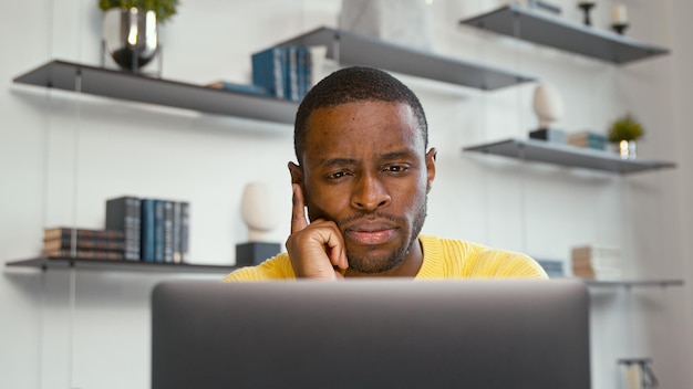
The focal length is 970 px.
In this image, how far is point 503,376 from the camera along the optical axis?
0.64 m

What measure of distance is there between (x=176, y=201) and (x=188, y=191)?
0.28 m

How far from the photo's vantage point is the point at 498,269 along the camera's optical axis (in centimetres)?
139

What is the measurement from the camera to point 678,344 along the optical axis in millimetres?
4500

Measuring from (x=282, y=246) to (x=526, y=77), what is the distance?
3.97 ft

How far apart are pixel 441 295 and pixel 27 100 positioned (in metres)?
2.29

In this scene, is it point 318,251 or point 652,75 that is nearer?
point 318,251

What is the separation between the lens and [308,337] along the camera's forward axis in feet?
2.15

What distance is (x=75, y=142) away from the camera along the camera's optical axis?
2762 millimetres

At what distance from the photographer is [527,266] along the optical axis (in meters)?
1.36

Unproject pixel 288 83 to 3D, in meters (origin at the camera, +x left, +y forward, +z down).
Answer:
(0.18, 3.02, -0.35)

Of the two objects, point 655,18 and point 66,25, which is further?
point 655,18

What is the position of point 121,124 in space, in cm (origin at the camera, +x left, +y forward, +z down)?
(67, 287, -21)

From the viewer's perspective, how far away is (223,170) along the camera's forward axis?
122 inches

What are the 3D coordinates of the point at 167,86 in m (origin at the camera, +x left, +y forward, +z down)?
(0.50, 2.72, -0.30)

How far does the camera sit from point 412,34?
339cm

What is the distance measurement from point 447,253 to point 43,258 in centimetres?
132

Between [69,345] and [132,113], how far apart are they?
71cm

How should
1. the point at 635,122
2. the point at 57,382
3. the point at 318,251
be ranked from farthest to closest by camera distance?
the point at 635,122
the point at 57,382
the point at 318,251

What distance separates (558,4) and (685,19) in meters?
0.79

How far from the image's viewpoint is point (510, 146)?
3.70 m

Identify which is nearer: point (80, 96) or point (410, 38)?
point (80, 96)

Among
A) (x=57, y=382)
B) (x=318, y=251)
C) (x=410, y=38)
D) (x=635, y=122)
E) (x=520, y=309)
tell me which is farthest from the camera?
(x=635, y=122)
